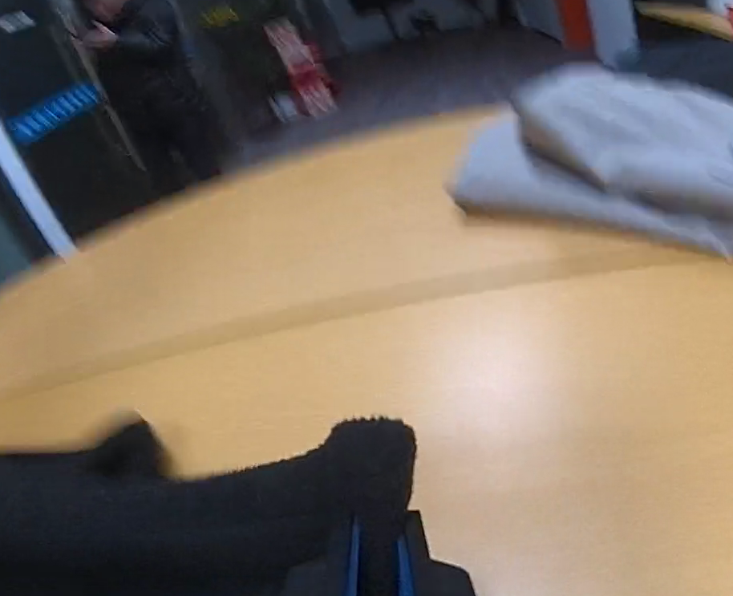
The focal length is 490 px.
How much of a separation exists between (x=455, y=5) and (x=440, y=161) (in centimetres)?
655.8

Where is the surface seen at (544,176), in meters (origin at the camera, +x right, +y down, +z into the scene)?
(0.121, -0.088, 0.317)

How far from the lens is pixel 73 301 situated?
51.8 cm

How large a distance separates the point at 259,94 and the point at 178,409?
4.803 meters

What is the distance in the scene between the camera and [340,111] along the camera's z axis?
4.261 metres

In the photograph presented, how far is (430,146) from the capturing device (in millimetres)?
498

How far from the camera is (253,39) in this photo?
441.8 centimetres

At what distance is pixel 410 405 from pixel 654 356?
0.118 metres

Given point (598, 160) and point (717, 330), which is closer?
point (717, 330)

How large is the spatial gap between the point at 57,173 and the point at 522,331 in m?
2.733

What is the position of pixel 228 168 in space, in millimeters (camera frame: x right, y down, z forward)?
(-1153, -1121, 3932)

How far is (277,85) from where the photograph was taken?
461.8cm

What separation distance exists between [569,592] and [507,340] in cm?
13.0

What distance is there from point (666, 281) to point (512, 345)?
100 millimetres

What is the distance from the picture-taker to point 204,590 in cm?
15.6

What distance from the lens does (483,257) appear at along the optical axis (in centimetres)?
30.1

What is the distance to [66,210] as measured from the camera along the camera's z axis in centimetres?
223.3

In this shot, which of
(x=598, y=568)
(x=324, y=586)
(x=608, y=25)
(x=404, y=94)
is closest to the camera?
(x=324, y=586)

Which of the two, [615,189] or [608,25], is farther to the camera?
[608,25]

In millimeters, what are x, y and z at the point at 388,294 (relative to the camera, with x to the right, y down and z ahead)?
(13, -2, 298)

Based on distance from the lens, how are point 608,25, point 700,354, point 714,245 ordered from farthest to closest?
1. point 608,25
2. point 714,245
3. point 700,354

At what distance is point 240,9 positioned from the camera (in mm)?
4240

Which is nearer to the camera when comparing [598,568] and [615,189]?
[598,568]
